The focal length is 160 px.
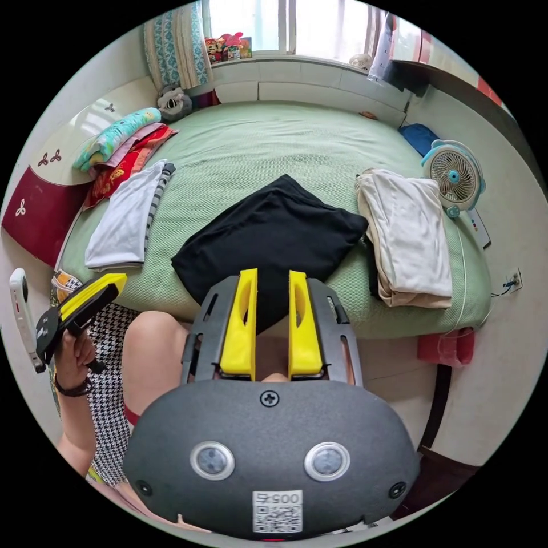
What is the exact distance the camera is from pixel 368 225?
267 millimetres

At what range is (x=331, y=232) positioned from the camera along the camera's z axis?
290 millimetres

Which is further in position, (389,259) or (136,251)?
(136,251)

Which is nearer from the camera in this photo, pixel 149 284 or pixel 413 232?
pixel 413 232

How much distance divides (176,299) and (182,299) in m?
0.016

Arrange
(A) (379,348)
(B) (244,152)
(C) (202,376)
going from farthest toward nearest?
1. (A) (379,348)
2. (B) (244,152)
3. (C) (202,376)

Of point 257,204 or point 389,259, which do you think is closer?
point 389,259

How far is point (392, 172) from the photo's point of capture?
0.857 ft

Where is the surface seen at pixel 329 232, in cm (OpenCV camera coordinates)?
(10.4, -8.8, 29.2)

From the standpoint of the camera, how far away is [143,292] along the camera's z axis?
0.987 ft

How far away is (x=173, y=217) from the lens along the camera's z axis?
340 millimetres

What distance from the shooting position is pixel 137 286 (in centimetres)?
30.1

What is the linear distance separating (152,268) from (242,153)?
431 mm

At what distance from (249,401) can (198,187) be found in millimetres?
480

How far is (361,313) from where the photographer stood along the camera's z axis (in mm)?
265

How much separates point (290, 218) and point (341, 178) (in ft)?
0.698

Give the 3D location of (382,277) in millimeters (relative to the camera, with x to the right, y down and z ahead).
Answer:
(175, 0, 227)

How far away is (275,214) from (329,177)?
0.203 m

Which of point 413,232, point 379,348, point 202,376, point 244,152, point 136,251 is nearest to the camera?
point 202,376

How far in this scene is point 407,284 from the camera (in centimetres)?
20.1

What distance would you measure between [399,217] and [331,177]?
0.747 feet

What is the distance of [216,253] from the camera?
30.1cm

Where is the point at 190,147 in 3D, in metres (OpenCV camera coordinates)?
(-0.352, -0.537, 0.474)
